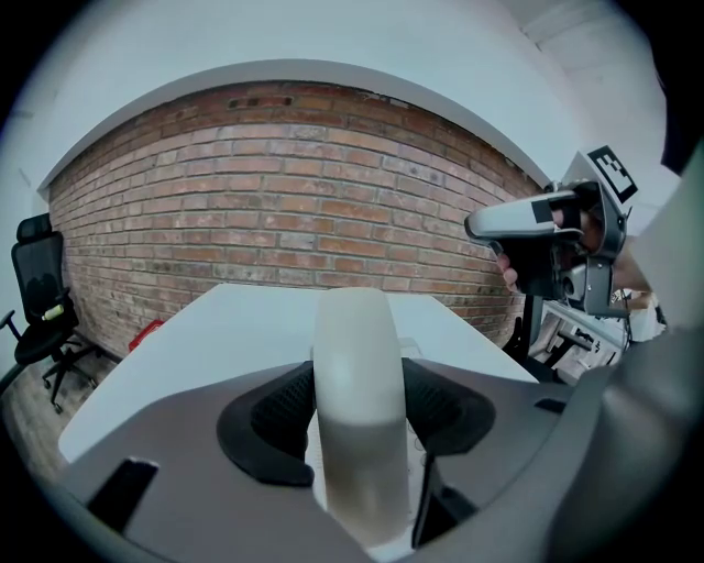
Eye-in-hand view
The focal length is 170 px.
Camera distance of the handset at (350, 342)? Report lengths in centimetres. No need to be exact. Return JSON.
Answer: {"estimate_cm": 8}
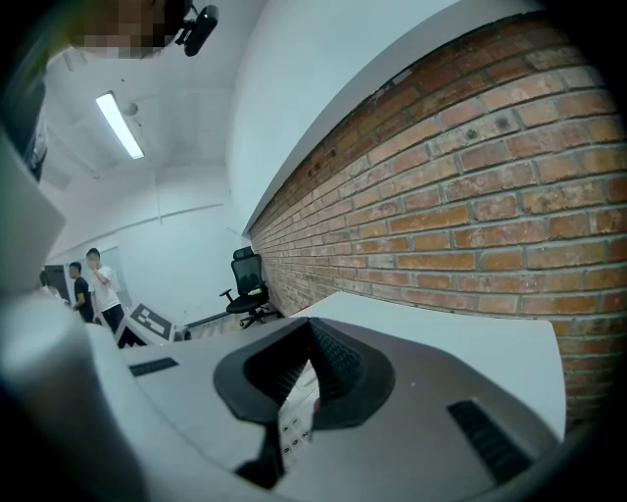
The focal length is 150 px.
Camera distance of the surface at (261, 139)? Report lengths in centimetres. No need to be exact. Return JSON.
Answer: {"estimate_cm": 79}
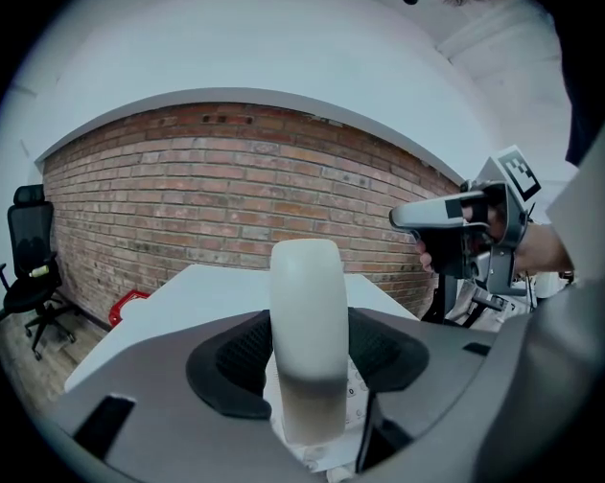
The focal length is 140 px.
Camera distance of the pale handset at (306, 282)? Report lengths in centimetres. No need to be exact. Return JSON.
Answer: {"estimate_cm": 8}
